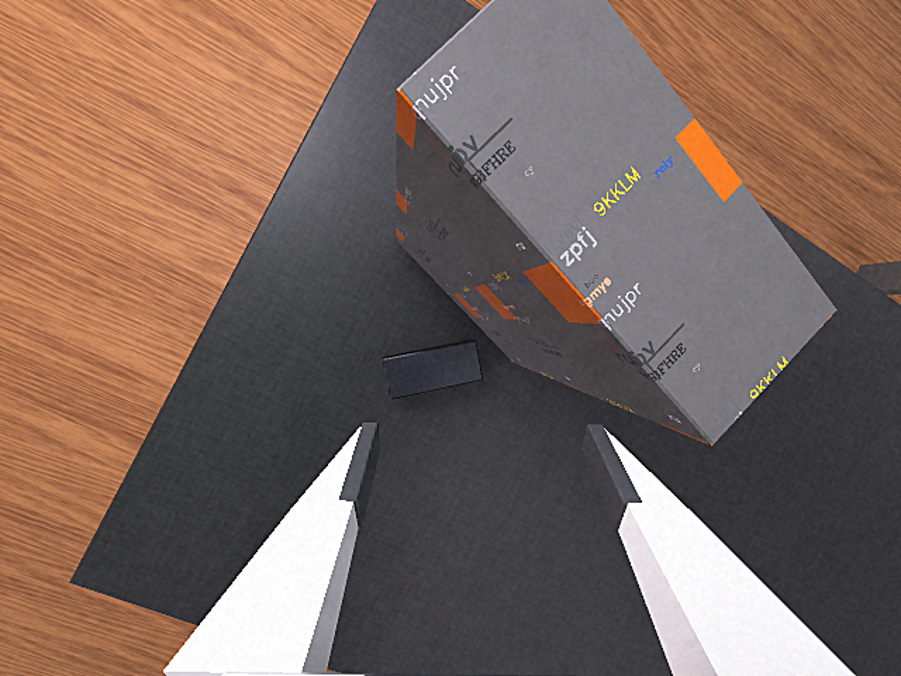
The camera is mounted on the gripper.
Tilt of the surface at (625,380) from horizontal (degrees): 90
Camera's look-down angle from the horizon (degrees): 81
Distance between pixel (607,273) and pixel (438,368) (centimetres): 18.0
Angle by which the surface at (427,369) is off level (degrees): 0
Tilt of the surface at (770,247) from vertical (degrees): 90
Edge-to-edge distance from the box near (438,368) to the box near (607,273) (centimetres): 1.1
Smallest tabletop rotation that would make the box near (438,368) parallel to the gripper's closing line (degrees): 11
